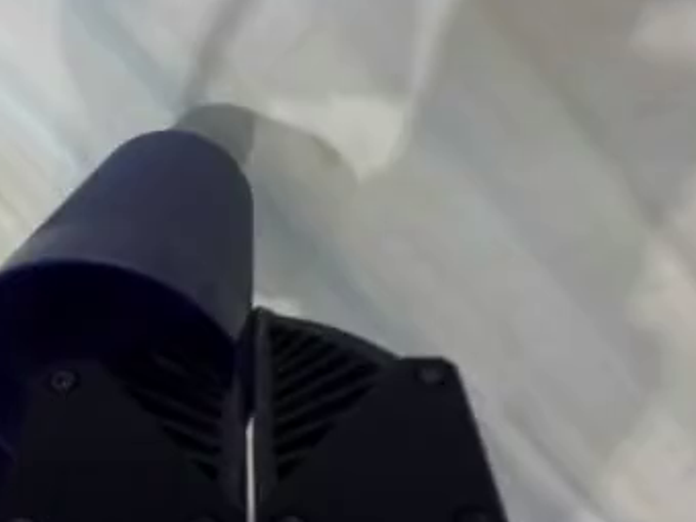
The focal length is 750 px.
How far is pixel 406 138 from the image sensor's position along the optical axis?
0.936ft

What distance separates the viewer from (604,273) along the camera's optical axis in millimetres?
299

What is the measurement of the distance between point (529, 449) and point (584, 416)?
2.8 centimetres

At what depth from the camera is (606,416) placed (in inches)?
12.85

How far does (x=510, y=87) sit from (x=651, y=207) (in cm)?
6.7

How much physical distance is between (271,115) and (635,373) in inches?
6.95

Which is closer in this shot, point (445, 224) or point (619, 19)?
point (619, 19)

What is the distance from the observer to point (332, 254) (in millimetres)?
310

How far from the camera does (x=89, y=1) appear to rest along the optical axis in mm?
274

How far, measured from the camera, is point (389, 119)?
0.283 meters

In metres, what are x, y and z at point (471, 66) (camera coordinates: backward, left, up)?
(-0.271, -0.042, 0.068)

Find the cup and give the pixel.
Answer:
[111, 299]

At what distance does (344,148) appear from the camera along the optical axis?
0.950 ft

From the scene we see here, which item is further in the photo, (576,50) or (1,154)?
(1,154)

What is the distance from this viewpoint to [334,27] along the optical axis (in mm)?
270

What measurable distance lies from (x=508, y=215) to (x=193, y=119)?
127 millimetres

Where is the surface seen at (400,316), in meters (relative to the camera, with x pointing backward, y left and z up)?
(-0.318, -0.021, -0.023)

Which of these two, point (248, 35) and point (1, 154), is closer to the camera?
point (248, 35)
